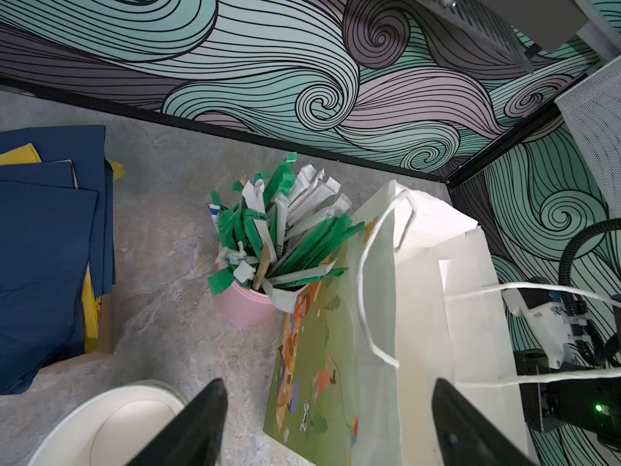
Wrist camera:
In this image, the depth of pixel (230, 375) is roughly 35.3 centimeters.
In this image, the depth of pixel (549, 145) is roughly 56.5 centimeters.
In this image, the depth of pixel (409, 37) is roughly 42.4 centimeters.
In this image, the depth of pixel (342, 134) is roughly 59.2 centimeters.
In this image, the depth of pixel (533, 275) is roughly 57.7 centimeters.
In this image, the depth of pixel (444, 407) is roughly 8.0 centimeters.
